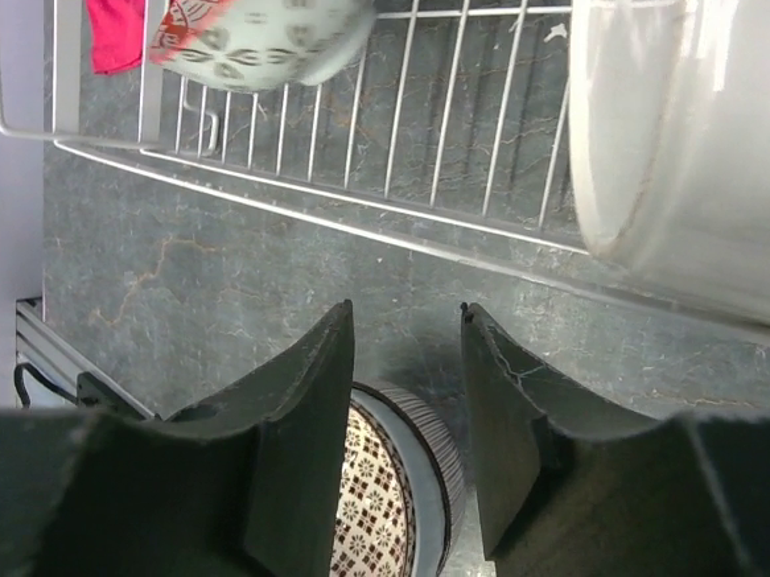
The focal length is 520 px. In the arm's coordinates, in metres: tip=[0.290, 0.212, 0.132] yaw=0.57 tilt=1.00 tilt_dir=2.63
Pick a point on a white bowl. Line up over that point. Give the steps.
White bowl: at (701, 65)
Spot straight below the gripper: (557, 286)
Gap right in the picture ≈ 0.079 m
Gap up in the picture ≈ 0.048 m
Picture right, in the arm's axes = (cos(yaw), sin(yaw)) = (cos(0.57), sin(0.57)) = (0.842, 0.540)
Picture up, in the arm's axes = (-sin(yaw), cos(yaw)) = (-0.540, 0.842)
Move = gap right * picture right + gap up * picture up = 0.079 * (0.842, 0.540) + 0.048 * (-0.540, 0.842) = (0.041, 0.083) m
Target = tip + move = (0.290, 0.212) + (0.041, 0.083) = (0.331, 0.295) m
Length of the move = sqrt(0.041^2 + 0.083^2) = 0.093 m
Lined up already (within 0.02 m)? 0.093 >= 0.02, so no
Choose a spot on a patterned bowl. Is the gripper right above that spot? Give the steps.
Patterned bowl: at (264, 16)
Spot straight below the gripper: (557, 286)
Gap right in the picture ≈ -0.058 m
Gap up in the picture ≈ 0.099 m
Picture right, in the arm's axes = (cos(yaw), sin(yaw)) = (cos(0.57), sin(0.57)) = (0.842, 0.540)
Picture up, in the arm's axes = (-sin(yaw), cos(yaw)) = (-0.540, 0.842)
Move = gap right * picture right + gap up * picture up = -0.058 * (0.842, 0.540) + 0.099 * (-0.540, 0.842) = (-0.102, 0.052) m
Target = tip + move = (0.290, 0.212) + (-0.102, 0.052) = (0.188, 0.264) m
Length of the move = sqrt((-0.102)^2 + 0.052^2) = 0.114 m
Lined up (within 0.02 m)? 0.114 >= 0.02, so no
